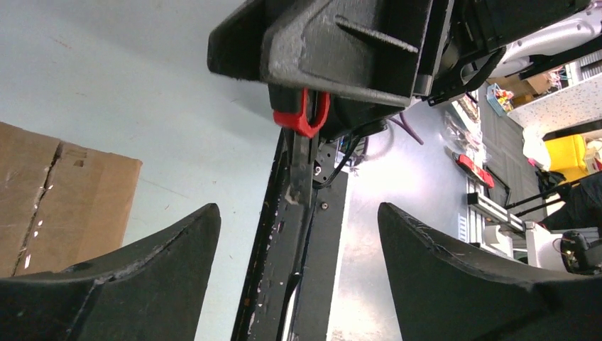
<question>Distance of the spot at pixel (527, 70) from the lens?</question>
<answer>40.7 cm.</answer>
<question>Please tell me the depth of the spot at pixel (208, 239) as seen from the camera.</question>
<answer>12.8 cm.</answer>
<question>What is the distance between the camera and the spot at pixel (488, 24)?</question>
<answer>18.8 cm.</answer>
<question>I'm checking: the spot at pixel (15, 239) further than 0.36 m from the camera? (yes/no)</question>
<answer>No.</answer>
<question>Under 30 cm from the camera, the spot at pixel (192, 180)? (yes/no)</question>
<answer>No.</answer>
